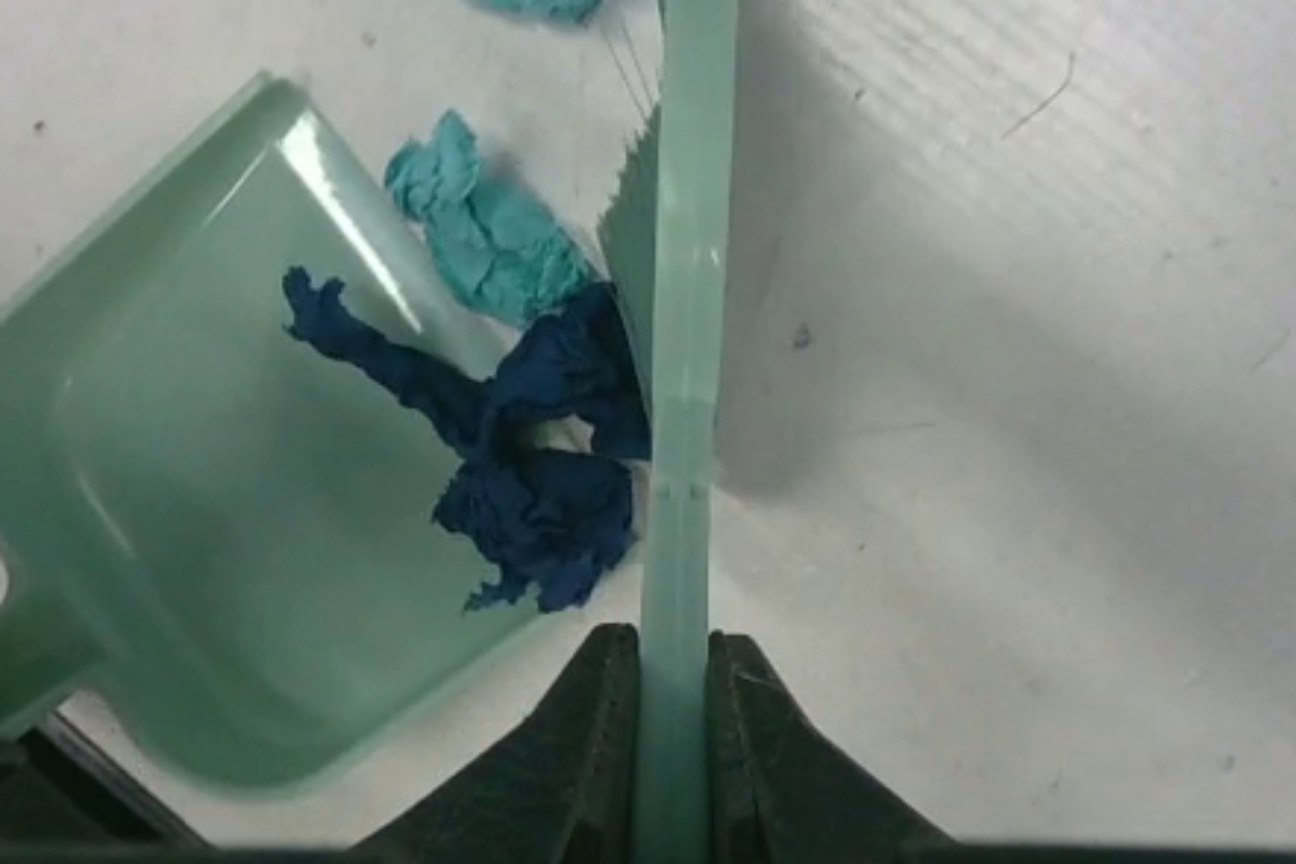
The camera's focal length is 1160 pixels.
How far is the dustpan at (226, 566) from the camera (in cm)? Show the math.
True size ~ 14.8 cm
Edge pixels: (12, 299), (367, 742)
Apparent size = sqrt((367 - 12)**2 + (742 - 299)**2) = 568 px
Distance = focal length * true size / apparent size = 1160 * 14.8 / 568 = 30.2 cm
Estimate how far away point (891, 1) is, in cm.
23.6
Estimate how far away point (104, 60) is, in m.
0.285
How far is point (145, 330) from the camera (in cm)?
30.0
